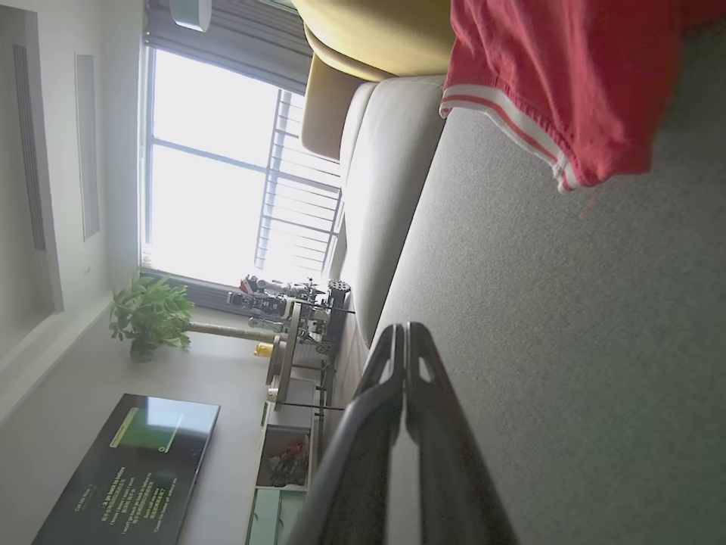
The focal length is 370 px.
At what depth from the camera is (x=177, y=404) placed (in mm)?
3020

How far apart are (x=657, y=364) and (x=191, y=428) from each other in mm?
3238

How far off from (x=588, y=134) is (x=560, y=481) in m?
0.154

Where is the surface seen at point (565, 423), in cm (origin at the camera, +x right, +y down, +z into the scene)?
(9.3, 7.0, 16.5)

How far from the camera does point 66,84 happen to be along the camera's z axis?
2683mm

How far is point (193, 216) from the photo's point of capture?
12.620 feet

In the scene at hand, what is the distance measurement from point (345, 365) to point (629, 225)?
2708 millimetres

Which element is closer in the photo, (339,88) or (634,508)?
(634,508)

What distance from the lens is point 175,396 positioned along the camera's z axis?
3.124 m

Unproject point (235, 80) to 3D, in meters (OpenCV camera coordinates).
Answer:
(-1.081, -1.636, 3.287)

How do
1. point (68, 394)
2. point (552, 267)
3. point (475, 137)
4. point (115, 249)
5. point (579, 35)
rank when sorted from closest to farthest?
1. point (579, 35)
2. point (552, 267)
3. point (475, 137)
4. point (68, 394)
5. point (115, 249)

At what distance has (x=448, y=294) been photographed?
29.4 cm

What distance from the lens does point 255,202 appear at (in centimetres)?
381.8

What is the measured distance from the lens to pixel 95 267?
139.10 inches

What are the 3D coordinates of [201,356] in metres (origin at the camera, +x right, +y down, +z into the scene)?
(-1.443, 0.761, 3.522)

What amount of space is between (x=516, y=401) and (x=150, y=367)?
3.698 meters

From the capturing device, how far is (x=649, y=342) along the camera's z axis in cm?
13.3

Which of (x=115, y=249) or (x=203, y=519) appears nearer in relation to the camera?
(x=203, y=519)

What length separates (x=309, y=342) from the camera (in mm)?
3351

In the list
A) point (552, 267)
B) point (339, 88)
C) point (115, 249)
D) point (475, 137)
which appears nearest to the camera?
point (552, 267)

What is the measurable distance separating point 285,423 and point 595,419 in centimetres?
279.4

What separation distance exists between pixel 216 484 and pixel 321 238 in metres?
2.343

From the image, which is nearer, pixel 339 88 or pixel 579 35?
pixel 579 35
